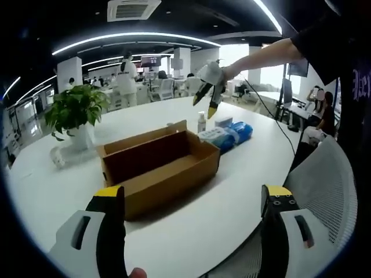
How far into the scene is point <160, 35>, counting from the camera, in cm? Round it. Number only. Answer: 381
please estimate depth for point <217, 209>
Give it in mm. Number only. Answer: 249
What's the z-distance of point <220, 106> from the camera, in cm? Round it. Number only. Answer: 103
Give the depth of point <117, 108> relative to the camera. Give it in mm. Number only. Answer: 2696
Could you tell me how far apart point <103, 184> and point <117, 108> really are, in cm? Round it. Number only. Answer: 300
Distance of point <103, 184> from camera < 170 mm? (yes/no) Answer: no
